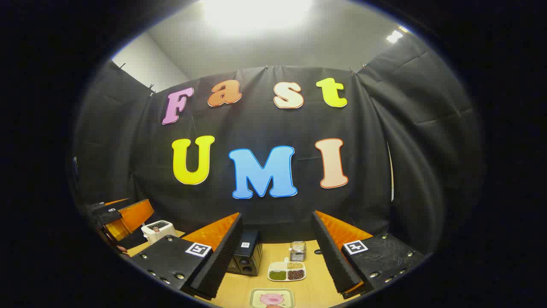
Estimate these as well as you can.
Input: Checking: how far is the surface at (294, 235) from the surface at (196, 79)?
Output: 138.8 cm
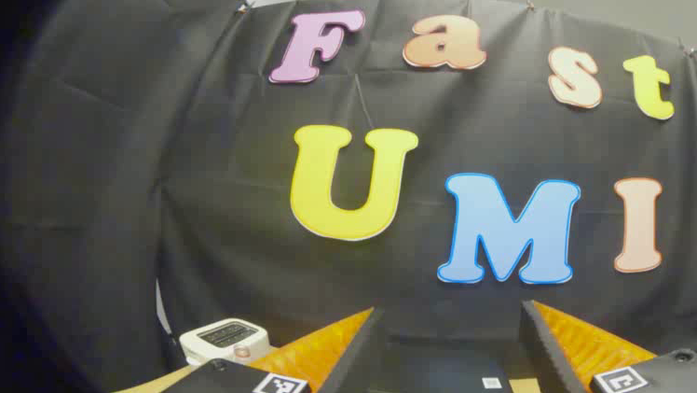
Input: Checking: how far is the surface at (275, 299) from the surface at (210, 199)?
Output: 40.5 cm
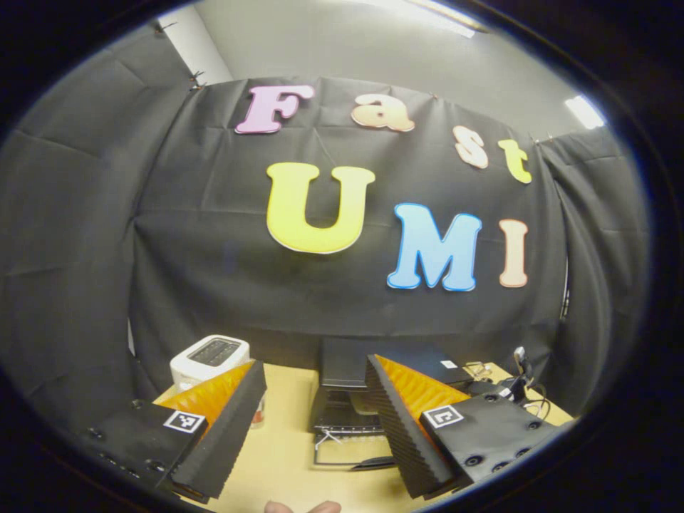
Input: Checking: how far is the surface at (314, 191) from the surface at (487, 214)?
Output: 70.5 cm
